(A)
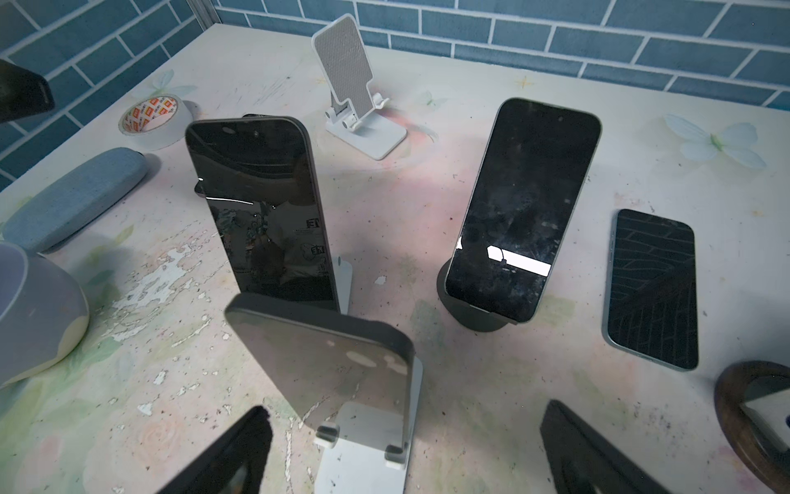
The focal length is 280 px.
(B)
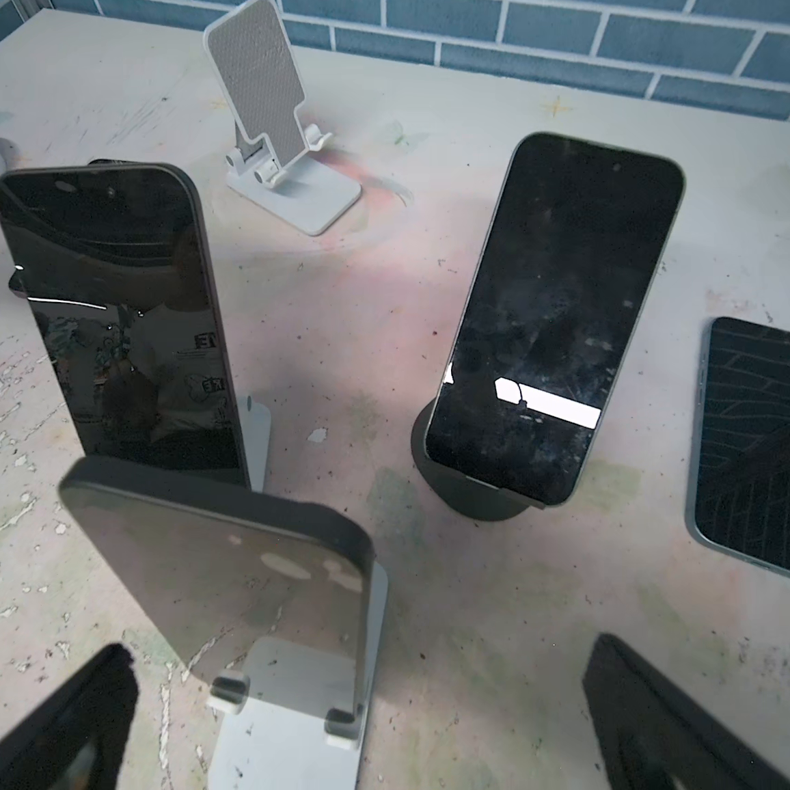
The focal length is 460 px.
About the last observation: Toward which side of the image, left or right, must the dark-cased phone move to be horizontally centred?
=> left
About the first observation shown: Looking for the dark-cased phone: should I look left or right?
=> right
